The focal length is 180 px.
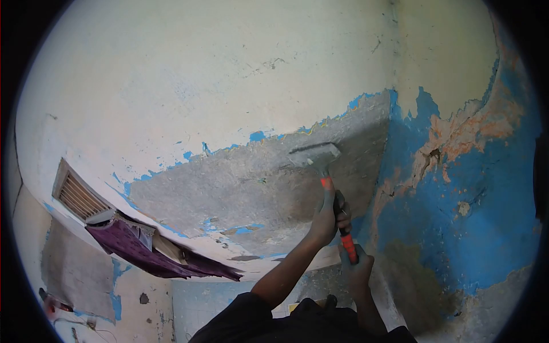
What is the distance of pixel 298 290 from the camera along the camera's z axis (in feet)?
5.30

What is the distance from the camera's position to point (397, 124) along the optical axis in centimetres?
28.5

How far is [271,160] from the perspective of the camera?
36.4 cm

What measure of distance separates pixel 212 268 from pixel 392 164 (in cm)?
113.6

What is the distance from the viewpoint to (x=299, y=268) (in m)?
0.35

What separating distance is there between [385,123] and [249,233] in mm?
581

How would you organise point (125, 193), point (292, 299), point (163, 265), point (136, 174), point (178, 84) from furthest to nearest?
point (292, 299) → point (163, 265) → point (125, 193) → point (136, 174) → point (178, 84)

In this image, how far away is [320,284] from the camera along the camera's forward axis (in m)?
1.61

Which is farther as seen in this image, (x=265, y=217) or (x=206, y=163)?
(x=265, y=217)

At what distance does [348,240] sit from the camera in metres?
0.35

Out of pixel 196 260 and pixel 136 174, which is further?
pixel 196 260

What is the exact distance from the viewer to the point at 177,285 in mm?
1900

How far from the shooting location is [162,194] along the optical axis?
1.326 ft

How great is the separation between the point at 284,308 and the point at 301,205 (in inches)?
64.52

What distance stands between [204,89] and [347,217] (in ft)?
1.16

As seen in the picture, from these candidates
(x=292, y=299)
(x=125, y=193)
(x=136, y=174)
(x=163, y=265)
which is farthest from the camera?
(x=292, y=299)

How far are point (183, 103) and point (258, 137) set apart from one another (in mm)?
149

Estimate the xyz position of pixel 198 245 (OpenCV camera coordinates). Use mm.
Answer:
(-365, 310, 706)

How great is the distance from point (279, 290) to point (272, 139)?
0.34m

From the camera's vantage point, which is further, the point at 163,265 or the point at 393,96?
the point at 163,265

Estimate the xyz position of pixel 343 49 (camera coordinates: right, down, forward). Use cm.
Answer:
(9.7, -19.3, 19.8)

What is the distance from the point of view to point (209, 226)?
1.871 ft

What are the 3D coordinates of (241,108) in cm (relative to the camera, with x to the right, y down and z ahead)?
(-5.9, -11.2, 26.6)
